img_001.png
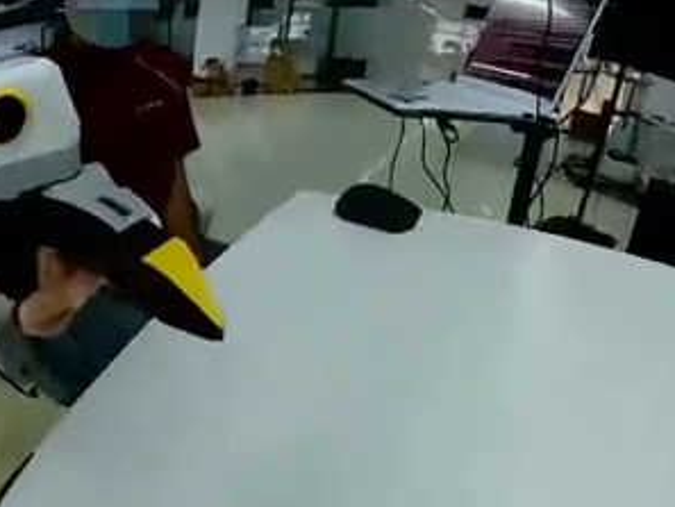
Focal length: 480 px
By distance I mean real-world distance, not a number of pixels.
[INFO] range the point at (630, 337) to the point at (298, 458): 0.298 m.
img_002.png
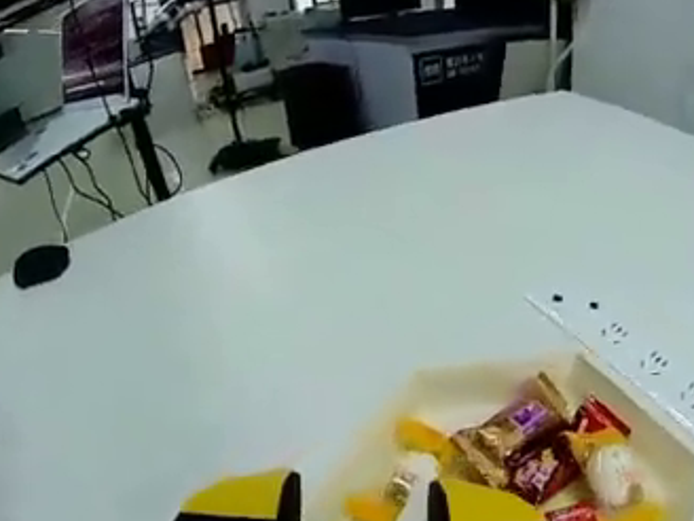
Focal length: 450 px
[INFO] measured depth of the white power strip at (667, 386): 0.253 m.
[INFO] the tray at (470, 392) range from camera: 0.266 m.
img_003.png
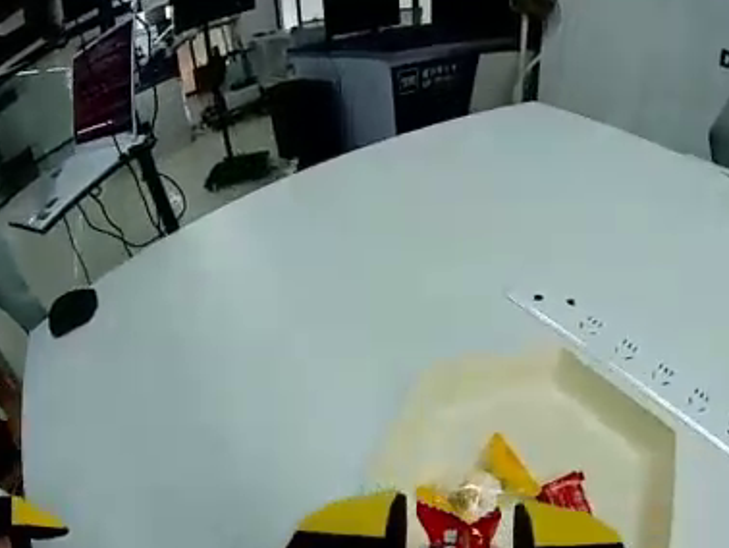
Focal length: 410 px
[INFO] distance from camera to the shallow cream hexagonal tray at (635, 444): 0.224 m.
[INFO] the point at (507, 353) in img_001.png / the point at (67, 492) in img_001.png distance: 0.302 m.
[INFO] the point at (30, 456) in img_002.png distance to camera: 0.271 m.
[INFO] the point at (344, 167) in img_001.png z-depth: 3.434 m.
